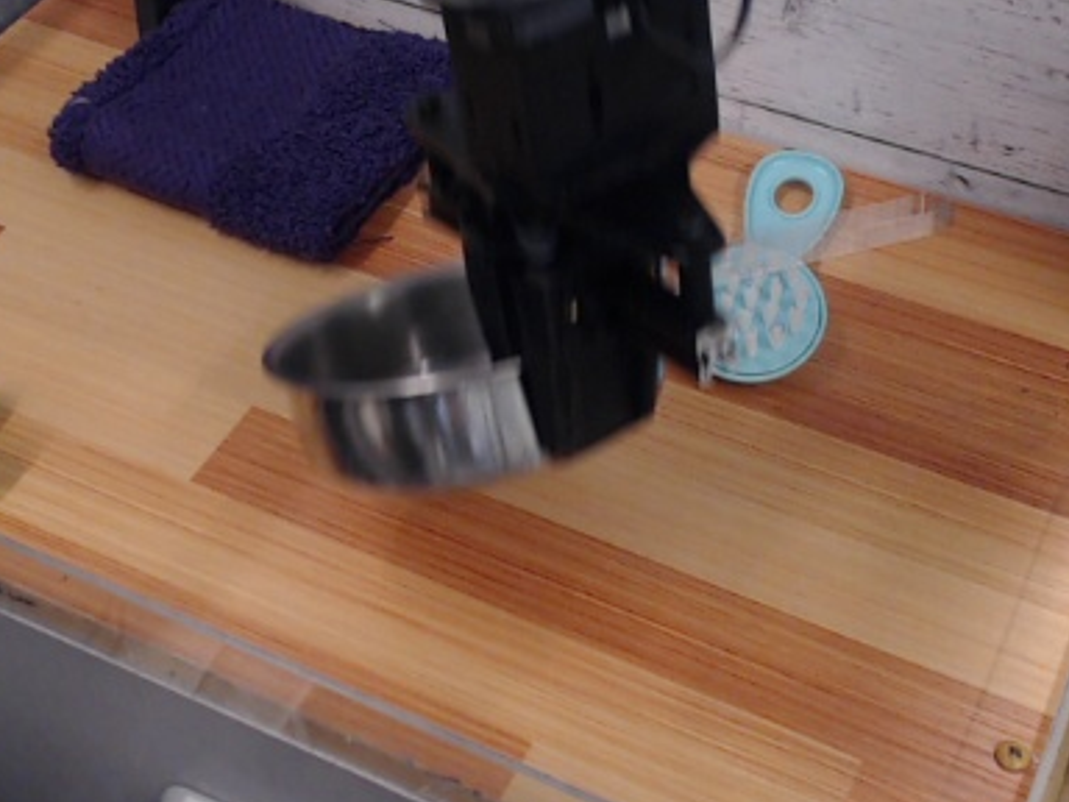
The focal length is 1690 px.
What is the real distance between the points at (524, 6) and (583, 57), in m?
0.018
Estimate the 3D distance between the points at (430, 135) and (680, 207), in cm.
7.4
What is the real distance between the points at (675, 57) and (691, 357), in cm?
6.2
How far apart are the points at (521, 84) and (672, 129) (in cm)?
3.9
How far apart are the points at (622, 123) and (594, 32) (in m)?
0.021
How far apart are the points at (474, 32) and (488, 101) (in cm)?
1.4
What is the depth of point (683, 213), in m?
0.317
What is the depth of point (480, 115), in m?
0.338
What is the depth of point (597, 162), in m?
0.336
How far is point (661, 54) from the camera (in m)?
0.335
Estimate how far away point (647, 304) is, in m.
0.326
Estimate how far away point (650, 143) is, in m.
0.342
